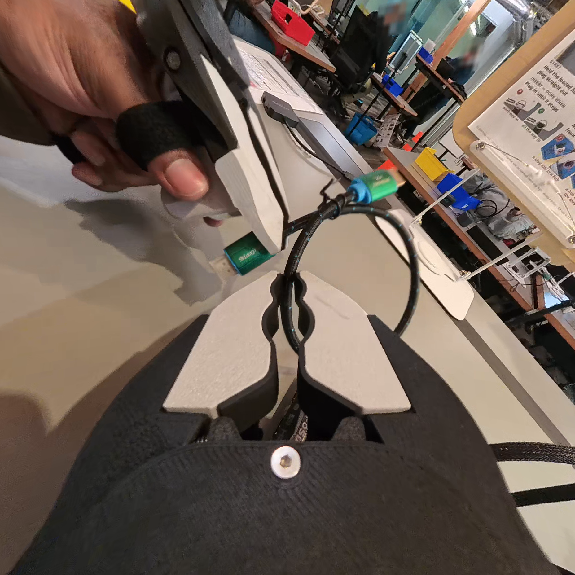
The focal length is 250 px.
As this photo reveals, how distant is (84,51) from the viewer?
109 millimetres

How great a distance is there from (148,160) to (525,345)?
13.584 feet

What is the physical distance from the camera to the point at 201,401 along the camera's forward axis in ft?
0.215

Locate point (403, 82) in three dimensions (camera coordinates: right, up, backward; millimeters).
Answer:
(2105, 3709, -4535)

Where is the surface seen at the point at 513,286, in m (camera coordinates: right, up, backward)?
(1.172, 0.003, -1.278)

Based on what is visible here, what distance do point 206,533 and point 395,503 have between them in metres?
0.033

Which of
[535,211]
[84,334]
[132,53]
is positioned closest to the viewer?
[132,53]

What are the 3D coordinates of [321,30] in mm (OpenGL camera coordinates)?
(504, 3826, -3763)

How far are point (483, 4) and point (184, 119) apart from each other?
706.3 centimetres

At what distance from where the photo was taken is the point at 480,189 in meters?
1.704

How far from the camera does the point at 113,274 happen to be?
16.8cm

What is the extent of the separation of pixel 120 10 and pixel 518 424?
0.537m

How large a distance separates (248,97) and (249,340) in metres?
0.165

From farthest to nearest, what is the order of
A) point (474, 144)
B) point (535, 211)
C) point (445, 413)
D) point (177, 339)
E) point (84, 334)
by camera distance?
point (474, 144) > point (535, 211) > point (84, 334) > point (177, 339) > point (445, 413)

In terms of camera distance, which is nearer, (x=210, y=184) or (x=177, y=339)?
(x=177, y=339)

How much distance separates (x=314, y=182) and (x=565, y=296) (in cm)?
211.9

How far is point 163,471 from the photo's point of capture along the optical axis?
49 millimetres

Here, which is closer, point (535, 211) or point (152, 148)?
point (152, 148)

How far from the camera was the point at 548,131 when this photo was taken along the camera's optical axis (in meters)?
0.355

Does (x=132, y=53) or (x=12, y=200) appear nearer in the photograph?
(x=132, y=53)

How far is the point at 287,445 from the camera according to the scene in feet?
0.171

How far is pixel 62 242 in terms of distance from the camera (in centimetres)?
16.2

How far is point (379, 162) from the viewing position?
12.830ft
